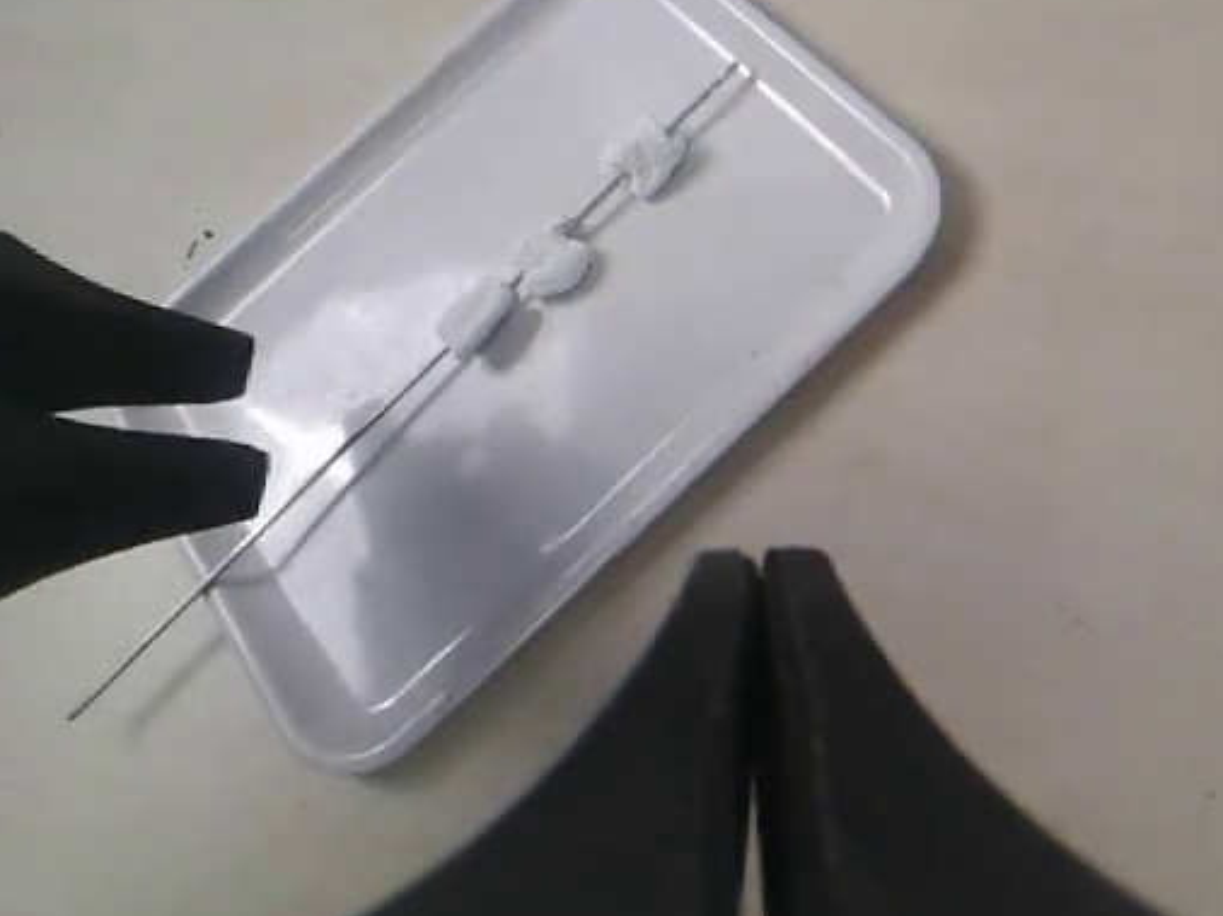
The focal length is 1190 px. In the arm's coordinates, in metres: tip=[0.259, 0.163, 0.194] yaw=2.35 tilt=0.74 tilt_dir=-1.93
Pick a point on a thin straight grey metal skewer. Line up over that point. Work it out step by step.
Thin straight grey metal skewer: at (590, 206)
Going straight down, the gripper lands at: (1030, 675)
Gap right in the picture ≈ -0.135 m
Gap up in the picture ≈ 0.148 m
Picture right, in the arm's axes = (cos(yaw), sin(yaw)) = (cos(2.35), sin(2.35)) = (-0.703, 0.711)
Picture up, in the arm's axes = (-sin(yaw), cos(yaw)) = (-0.711, -0.703)
Move = gap right × picture right + gap up × picture up = -0.135 × (-0.703, 0.711) + 0.148 × (-0.711, -0.703) = (-0.010, -0.200) m
Goal = tip + move = (0.259, 0.163) + (-0.010, -0.200) = (0.249, -0.037) m
Distance to move = √((-0.010)² + (-0.200)²) = 0.200 m
Lined up before the move (within 0.02 m)? 0.200 ≥ 0.02, so no
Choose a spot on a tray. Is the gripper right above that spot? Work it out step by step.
Tray: at (525, 465)
Going straight down, the gripper lands at: (1030, 675)
Gap right in the picture ≈ -0.150 m
Gap up in the picture ≈ 0.061 m
Picture right, in the arm's axes = (cos(yaw), sin(yaw)) = (cos(2.35), sin(2.35)) = (-0.703, 0.711)
Picture up, in the arm's axes = (-sin(yaw), cos(yaw)) = (-0.711, -0.703)
Move = gap right × picture right + gap up × picture up = -0.150 × (-0.703, 0.711) + 0.061 × (-0.711, -0.703) = (0.062, -0.150) m
Goal = tip + move = (0.259, 0.163) + (0.062, -0.150) = (0.321, 0.013) m
Distance to move = √(0.062² + (-0.150)²) = 0.162 m
Lined up (within 0.02 m)? 0.162 ≥ 0.02, so no
